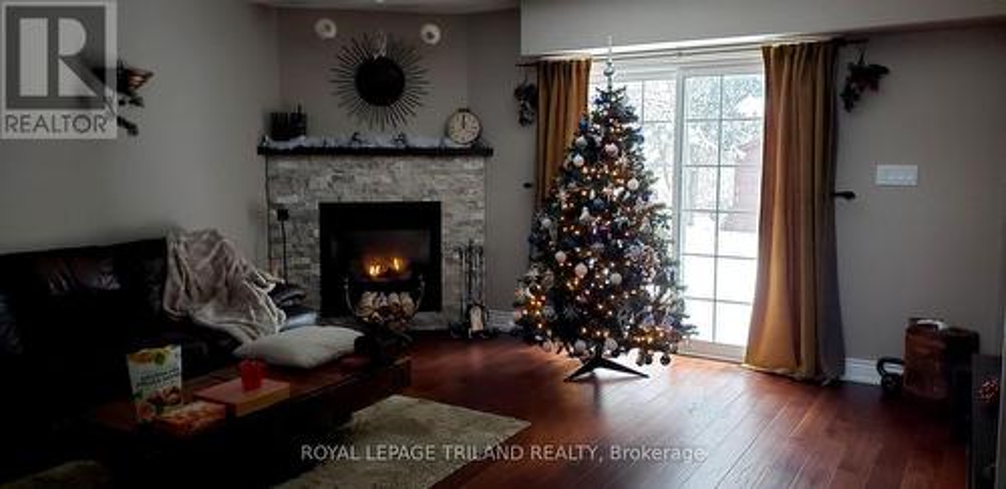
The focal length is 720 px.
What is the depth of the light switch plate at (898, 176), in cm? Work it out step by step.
Edge pixels: (874, 175), (918, 175)
True size: about 26.4 cm
Size in pixels = 918 - 874 = 44 px
Distance from the camera = focal length * true size / size in pixels = 720 * 26.4 / 44 = 432.0 cm
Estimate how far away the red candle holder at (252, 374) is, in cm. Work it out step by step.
Edge pixels: (250, 359), (250, 390)
True size: about 12.5 cm
Size in pixels = 390 - 359 = 31 px
Distance from the camera = focal length * true size / size in pixels = 720 * 12.5 / 31 = 290.3 cm
